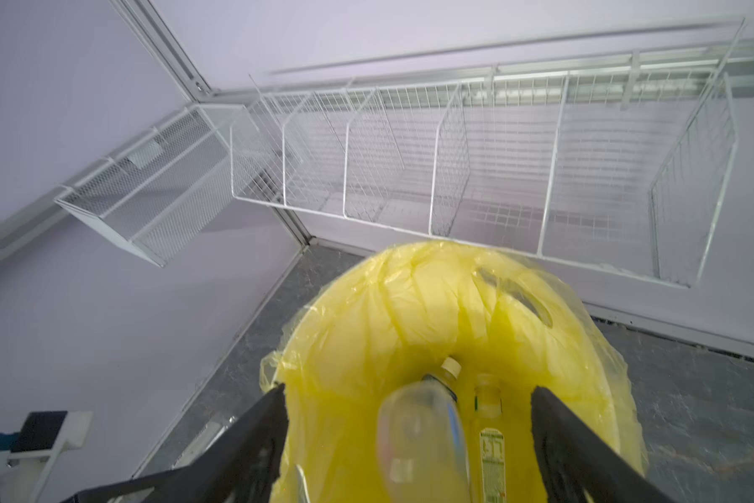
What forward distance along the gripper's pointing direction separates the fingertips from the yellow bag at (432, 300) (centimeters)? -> Roughly 23.0 cm.
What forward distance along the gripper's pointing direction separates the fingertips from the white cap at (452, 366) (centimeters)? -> Roughly 25.5 cm.
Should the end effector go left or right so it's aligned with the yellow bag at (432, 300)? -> For the yellow bag at (432, 300), it's right.
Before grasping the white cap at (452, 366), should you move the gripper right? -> yes
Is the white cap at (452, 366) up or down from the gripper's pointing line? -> In gripper coordinates, pointing straight at the white cap at (452, 366) requires the gripper to move down.
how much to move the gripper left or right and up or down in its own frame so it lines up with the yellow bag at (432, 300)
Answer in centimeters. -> The gripper should go 3.5 cm right and 13.6 cm down.
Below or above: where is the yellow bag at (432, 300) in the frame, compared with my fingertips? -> In the frame, the yellow bag at (432, 300) is above the fingertips.
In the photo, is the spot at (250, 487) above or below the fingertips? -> In the photo, the spot at (250, 487) is below the fingertips.
